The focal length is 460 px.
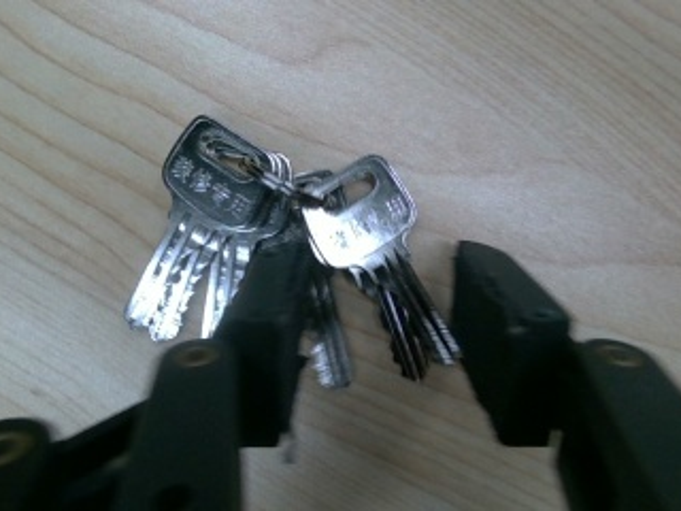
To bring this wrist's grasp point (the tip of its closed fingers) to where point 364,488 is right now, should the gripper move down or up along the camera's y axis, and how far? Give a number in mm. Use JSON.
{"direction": "down", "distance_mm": 50}

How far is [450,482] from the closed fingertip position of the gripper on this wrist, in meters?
0.052

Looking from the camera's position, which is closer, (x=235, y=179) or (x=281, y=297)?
(x=281, y=297)

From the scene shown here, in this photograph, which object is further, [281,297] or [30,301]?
[30,301]

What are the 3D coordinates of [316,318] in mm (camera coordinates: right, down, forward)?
(-6, 15, 109)

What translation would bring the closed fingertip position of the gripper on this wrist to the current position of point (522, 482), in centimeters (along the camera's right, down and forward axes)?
(3.5, 4.9, 0.0)

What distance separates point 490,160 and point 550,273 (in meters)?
0.030

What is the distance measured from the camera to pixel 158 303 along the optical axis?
108 mm

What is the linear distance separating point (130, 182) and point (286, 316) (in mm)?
61

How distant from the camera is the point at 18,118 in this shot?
0.350 ft

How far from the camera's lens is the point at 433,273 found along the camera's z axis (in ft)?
0.358

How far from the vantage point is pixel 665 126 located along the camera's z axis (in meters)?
0.107

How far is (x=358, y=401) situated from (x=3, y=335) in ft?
0.284

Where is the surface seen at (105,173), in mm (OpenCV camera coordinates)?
(-55, -19, 108)

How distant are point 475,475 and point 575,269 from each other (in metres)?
0.055

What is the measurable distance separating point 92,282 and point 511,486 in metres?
0.113

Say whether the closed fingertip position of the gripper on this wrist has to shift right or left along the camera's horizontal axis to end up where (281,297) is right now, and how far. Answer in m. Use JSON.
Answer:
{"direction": "left", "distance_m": 0.018}

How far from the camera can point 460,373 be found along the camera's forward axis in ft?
0.363

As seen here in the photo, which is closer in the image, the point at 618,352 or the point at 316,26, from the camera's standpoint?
the point at 618,352

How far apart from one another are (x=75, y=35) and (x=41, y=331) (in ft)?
0.228

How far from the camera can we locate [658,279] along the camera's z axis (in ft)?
0.358

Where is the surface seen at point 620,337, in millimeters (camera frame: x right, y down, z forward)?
(67, 20, 110)

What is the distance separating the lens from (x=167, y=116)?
4.20 inches

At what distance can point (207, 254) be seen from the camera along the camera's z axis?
106mm

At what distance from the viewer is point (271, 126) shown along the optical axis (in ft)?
0.350
